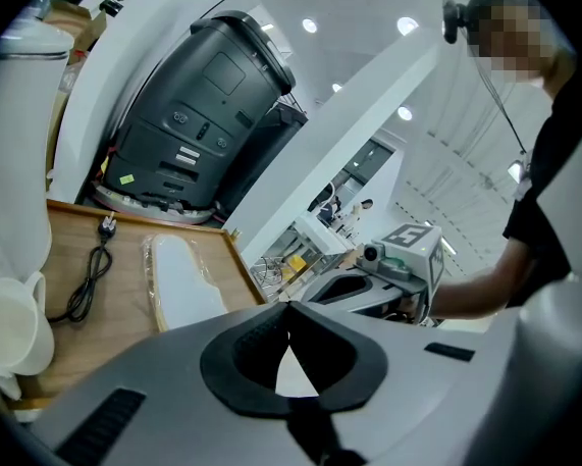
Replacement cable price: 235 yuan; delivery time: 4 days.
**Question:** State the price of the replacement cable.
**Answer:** The replacement cable costs 235 yuan.

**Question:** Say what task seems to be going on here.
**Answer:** Someone seems to be using hand-held grippers at a table with household items, though the exact task isn't clear.

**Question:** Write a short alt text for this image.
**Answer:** A tilted wide-angle view of a wooden surface with a black plugged cable, a white mug and a wrapped white item, with a large dark case and a person's arm in a bright room.

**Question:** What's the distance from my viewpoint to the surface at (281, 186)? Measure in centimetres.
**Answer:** 73.8 centimeters

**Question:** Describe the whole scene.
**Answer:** The view is tilted, with a wooden surface on the left holding a white mug, a black cable with a plug and a white item in clear plastic. A large dark case-like object stands behind it, and a person in a dark top reaches in from the right near a grey and white gripper-like device. The background is a bright white room with round ceiling lights and other people farther away.

